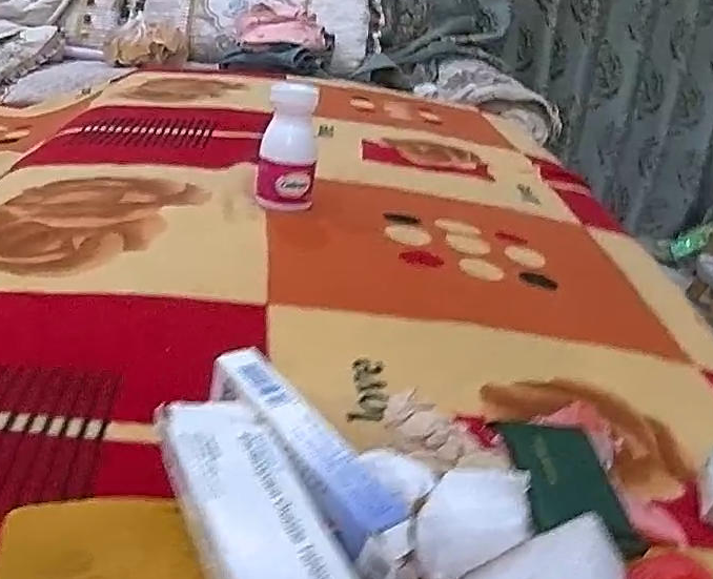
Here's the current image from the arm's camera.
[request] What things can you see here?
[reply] A bottle, white boxes, a dark green item, crumpled white items, a patterned blanket, bundled fabrics and a curtain.
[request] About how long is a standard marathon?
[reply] A marathon is about 42.2 kilometers long.
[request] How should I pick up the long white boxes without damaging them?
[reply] Gently by the sides, without squeezing.
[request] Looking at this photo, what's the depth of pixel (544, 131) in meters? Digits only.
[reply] 1.398
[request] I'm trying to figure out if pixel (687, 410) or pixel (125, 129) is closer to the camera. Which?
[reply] pixel (687, 410)
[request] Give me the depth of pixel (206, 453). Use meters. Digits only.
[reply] 0.210
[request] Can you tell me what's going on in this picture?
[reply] A small bottle with a pink label stands on a colorful patchwork-patterned blanket, with boxes and other items piled in the foreground and bundled fabrics behind.
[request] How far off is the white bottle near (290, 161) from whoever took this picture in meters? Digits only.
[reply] 0.535
